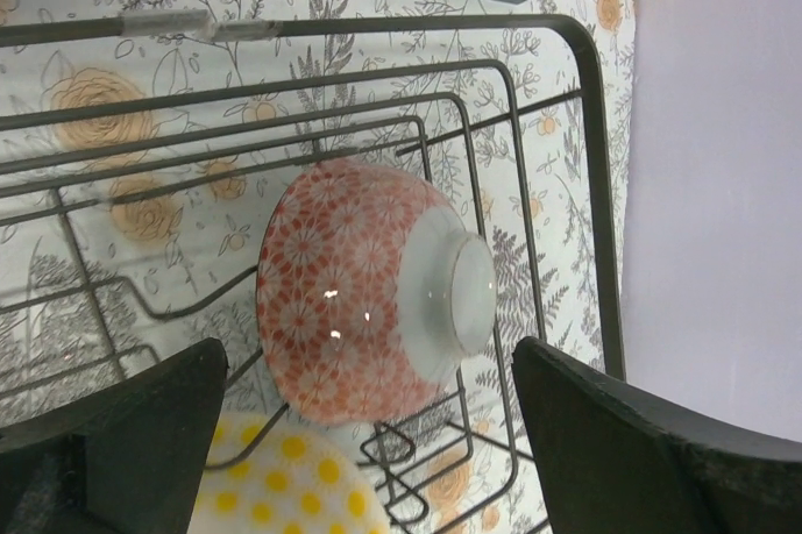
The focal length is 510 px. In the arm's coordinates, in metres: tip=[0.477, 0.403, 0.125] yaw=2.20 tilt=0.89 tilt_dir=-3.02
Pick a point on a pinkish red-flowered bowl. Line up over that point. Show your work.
Pinkish red-flowered bowl: at (362, 308)
Going straight down, the gripper lands at: (333, 332)
Offset right in the picture ≈ 0.008 m
Offset up in the picture ≈ 0.008 m
Picture right, in the arm's axes = (cos(yaw), sin(yaw)) = (cos(2.20), sin(2.20)) = (-0.589, 0.808)
Picture up, in the arm's axes = (-sin(yaw), cos(yaw)) = (-0.808, -0.589)
Move = offset right * picture right + offset up * picture up = 0.008 * (-0.589, 0.808) + 0.008 * (-0.808, -0.589) = (-0.011, 0.002) m
New position = tip + move = (0.477, 0.403) + (-0.011, 0.002) = (0.466, 0.405) m
Distance to move = sqrt((-0.011)^2 + 0.002^2) = 0.011 m
Lined up to begin with (within 0.02 m)? 0.011 < 0.02, so yes
